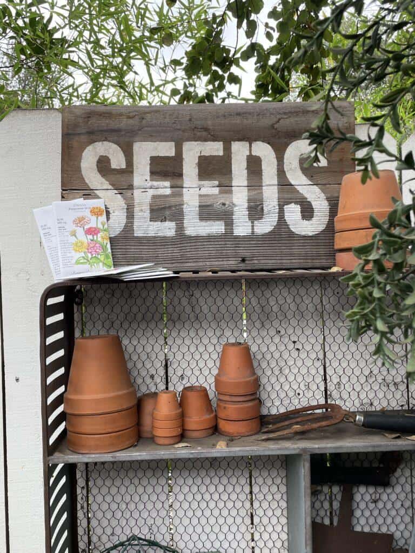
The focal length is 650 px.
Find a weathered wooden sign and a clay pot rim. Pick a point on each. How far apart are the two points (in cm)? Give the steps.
Weathered wooden sign: pixel (208, 183), depth: about 113.0 cm
Clay pot rim: pixel (87, 399), depth: about 98.8 cm
Gap across the image: about 39.6 cm
Depth gap = 113.0 - 98.8 = 14.2 cm
Total distance = sqrt(gap across the image^2 + depth gap^2) = sqrt(39.6^2 + 14.2^2) = 42.1 cm
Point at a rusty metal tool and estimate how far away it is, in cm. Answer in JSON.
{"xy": [301, 419], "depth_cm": 105.5}
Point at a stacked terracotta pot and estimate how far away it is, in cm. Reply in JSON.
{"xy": [100, 397], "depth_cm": 99.0}
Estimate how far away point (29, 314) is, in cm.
115.1
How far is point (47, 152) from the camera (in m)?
1.15
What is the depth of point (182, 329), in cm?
115.7
